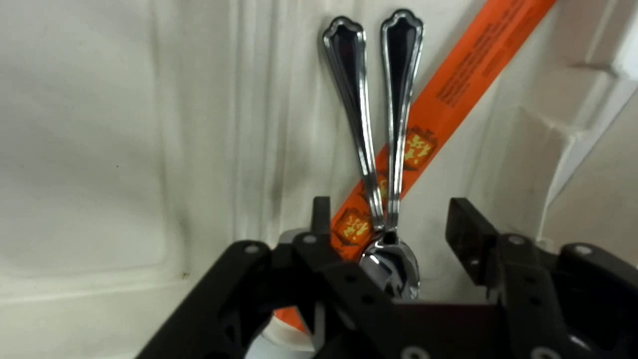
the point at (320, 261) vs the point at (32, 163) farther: the point at (32, 163)
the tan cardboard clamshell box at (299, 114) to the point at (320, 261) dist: 0.10 m
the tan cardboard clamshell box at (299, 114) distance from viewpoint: 0.19 m
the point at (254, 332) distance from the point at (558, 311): 0.08 m
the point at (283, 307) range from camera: 0.12 m
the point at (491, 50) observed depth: 0.17 m
